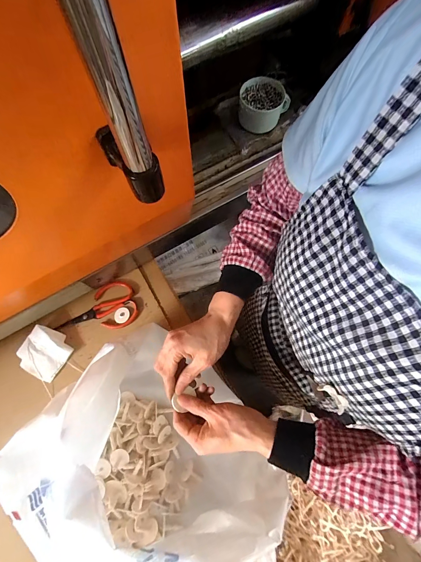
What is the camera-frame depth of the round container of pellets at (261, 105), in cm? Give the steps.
Edges: (263, 76), (263, 134)
Real span parallel to the image plane ≈ 13.4 cm
Span in pixels = 134 − 76 = 58 px
Focal length ≈ 280 px
Distance = focal length × real span ÷ span in pixels = 280 × 13.4 ÷ 58 = 64.7 cm
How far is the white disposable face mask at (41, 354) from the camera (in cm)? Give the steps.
Edges: (60, 332), (30, 374)
Real span parallel to the image plane ≈ 11.7 cm
Span in pixels = √((60 − 30)² + (374 − 332)²) = 52 px
Distance = focal length × real span ÷ span in pixels = 280 × 11.7 ÷ 52 = 63.0 cm
